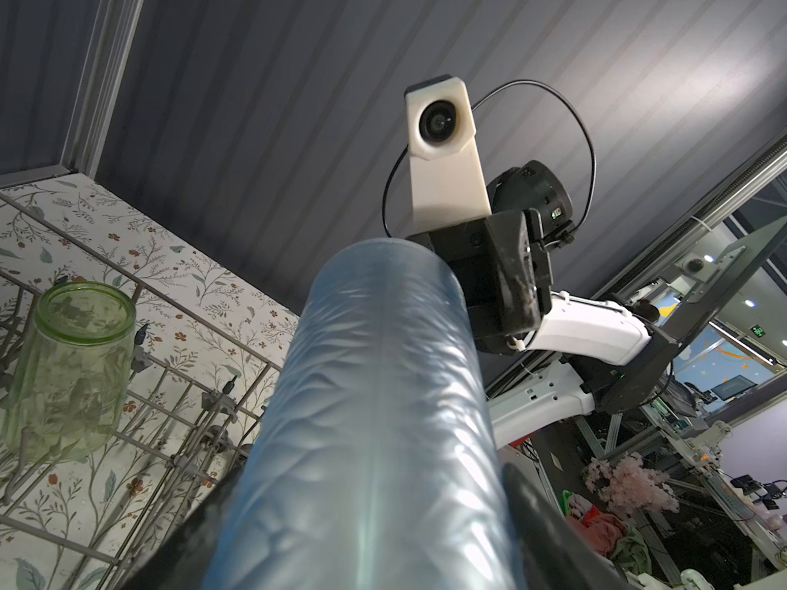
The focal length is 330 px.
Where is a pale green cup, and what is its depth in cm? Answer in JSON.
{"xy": [72, 368], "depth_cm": 24.2}
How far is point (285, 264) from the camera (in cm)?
72.4
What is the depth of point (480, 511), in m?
0.063
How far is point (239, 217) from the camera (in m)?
0.680
